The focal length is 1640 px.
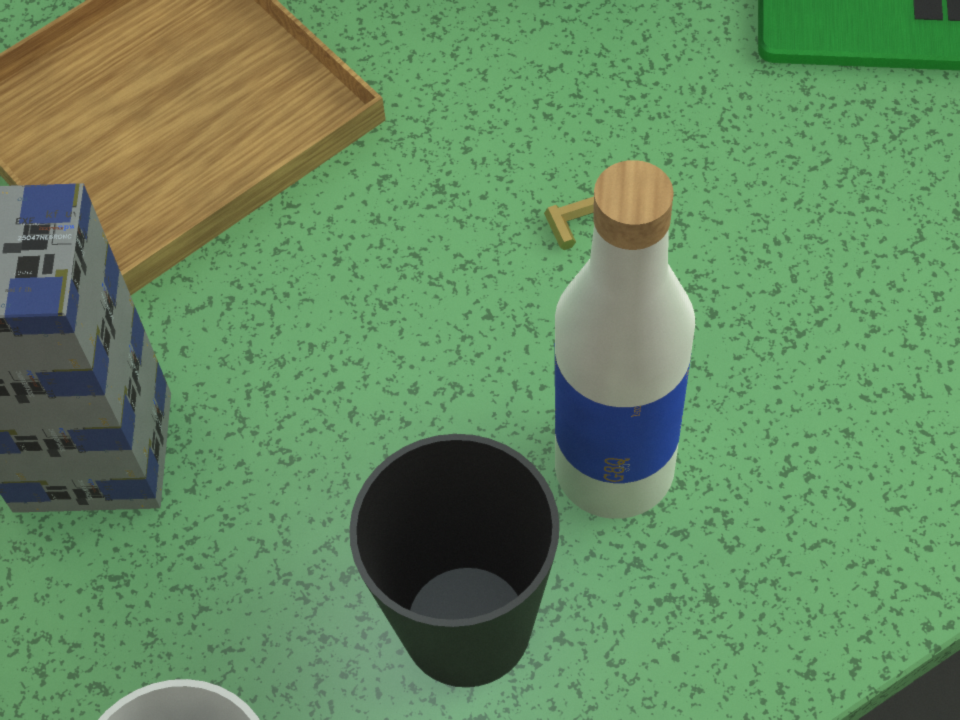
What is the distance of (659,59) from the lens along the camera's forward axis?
95.3cm

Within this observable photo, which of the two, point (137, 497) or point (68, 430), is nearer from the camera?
point (68, 430)

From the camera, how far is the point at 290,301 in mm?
879

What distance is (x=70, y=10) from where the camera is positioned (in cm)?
96.3

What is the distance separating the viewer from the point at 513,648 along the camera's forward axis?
28.84 inches

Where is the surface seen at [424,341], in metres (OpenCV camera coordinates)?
(-0.029, -0.010, 0.863)

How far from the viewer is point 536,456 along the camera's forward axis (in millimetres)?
827

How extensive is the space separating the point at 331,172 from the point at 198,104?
0.09 meters

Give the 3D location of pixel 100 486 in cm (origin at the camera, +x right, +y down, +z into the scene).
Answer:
(-18.4, 6.1, 79.7)

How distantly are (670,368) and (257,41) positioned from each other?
396 millimetres

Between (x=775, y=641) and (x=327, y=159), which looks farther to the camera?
(x=327, y=159)

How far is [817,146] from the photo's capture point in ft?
3.01

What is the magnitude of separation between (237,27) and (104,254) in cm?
29.1

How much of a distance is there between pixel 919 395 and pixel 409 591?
27.9cm

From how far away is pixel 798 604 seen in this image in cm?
78.2

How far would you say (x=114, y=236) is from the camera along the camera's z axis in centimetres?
90.1

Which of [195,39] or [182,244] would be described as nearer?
[182,244]

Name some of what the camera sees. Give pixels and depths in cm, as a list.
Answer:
- box (73, 364): 69.5 cm
- bottle (622, 352): 67.9 cm
